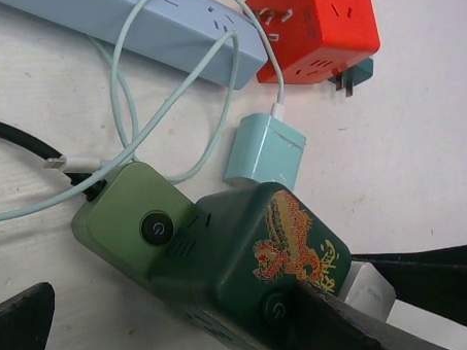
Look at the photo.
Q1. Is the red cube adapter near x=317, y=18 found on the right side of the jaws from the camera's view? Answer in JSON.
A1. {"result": true}

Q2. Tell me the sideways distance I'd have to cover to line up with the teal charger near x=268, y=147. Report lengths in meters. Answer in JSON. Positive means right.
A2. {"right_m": 0.053}

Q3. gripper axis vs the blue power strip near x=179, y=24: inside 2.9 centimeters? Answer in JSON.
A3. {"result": false}

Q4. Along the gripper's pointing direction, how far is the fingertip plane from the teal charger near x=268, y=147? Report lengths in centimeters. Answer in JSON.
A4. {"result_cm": 11.1}

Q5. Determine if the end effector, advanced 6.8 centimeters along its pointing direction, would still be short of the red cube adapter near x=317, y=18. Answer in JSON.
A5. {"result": true}

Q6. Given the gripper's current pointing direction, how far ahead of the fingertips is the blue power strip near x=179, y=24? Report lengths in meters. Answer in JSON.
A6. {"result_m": 0.129}

